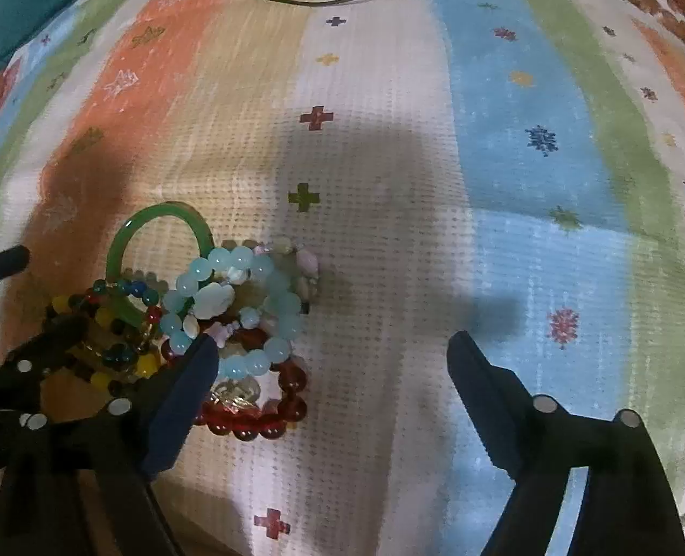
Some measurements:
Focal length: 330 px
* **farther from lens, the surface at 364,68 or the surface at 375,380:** The surface at 364,68.
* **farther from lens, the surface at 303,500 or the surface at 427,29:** The surface at 427,29.
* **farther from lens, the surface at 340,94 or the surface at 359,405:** The surface at 340,94.
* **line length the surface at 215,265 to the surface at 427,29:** 23.0cm.
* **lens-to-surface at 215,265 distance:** 15.5cm.
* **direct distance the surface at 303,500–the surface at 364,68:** 25.4cm.
